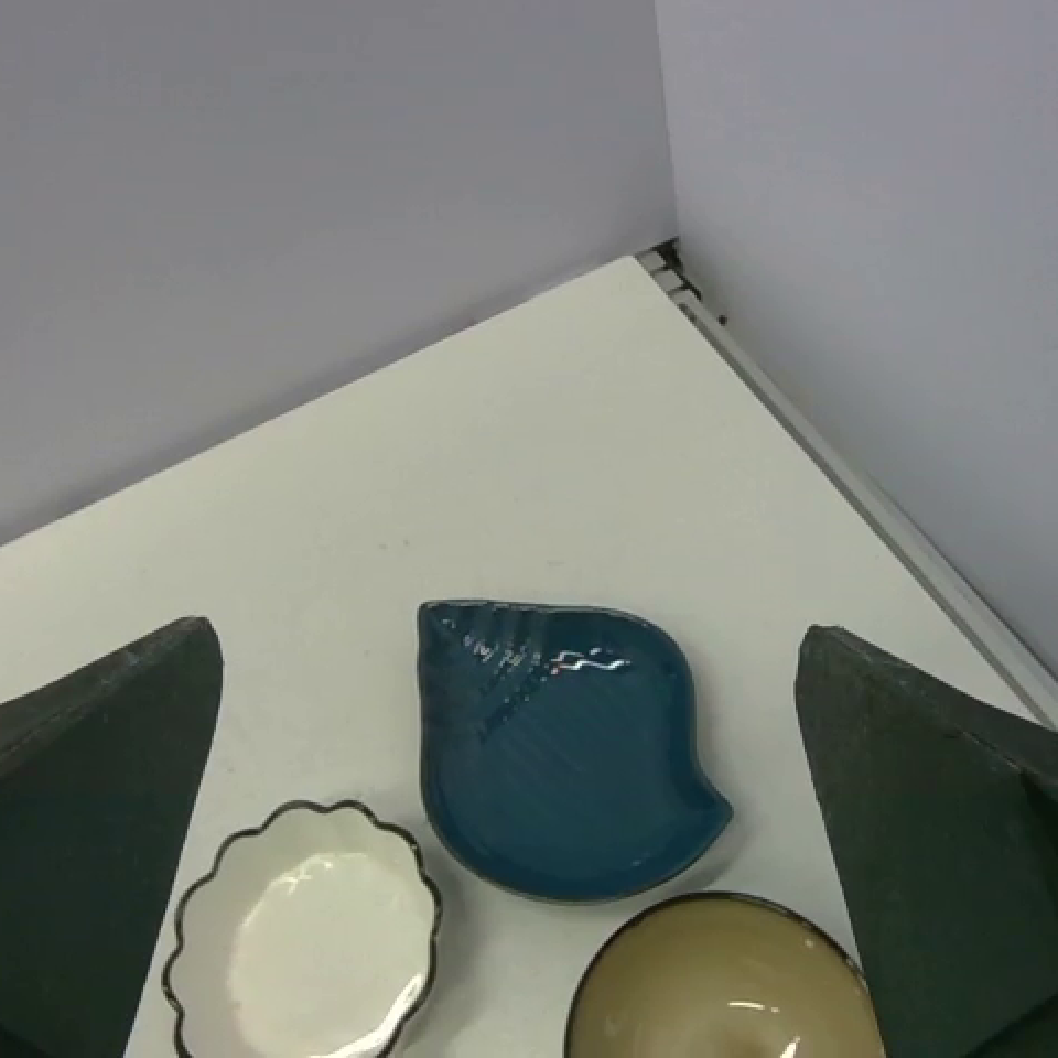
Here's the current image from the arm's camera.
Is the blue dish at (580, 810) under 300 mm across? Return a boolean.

True

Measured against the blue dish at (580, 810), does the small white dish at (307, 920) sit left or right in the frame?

Left

